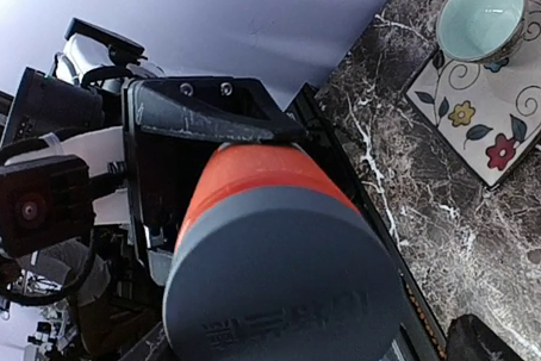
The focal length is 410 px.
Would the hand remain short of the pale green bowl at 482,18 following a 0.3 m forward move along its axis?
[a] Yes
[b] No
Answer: [a] Yes
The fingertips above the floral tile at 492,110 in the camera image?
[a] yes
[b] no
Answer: [b] no
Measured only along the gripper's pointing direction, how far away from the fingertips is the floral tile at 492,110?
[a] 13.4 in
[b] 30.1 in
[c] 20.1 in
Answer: [a] 13.4 in
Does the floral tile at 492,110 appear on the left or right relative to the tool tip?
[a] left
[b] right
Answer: [b] right
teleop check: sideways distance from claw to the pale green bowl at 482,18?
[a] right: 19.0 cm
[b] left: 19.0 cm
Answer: [a] right: 19.0 cm
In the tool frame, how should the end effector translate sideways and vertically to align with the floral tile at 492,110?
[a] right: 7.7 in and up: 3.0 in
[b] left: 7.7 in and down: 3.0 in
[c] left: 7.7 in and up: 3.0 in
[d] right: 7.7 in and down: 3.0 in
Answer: [d] right: 7.7 in and down: 3.0 in
